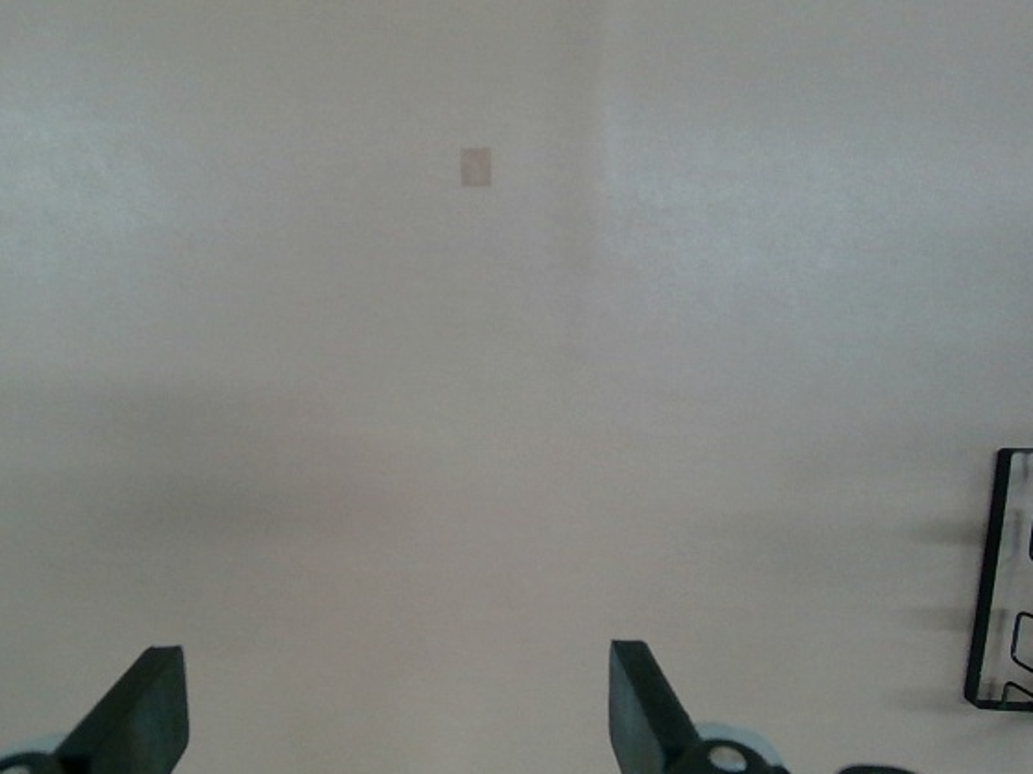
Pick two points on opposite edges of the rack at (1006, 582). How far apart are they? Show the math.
Physical size ≈ 22.3 cm
Edges: (998, 452), (998, 710)
Apparent size = 710 - 452 = 258 px
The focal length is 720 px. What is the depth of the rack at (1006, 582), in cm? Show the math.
Depth = focal length × physical size / apparent size = 720 × 22.3 / 258 = 62.2 cm
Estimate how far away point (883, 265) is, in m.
0.568
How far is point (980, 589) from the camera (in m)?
0.602
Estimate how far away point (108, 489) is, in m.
0.596
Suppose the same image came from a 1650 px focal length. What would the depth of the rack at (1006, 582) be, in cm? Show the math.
Depth = focal length × physical size / apparent size = 1650 × 22.3 / 258 = 142.6 cm
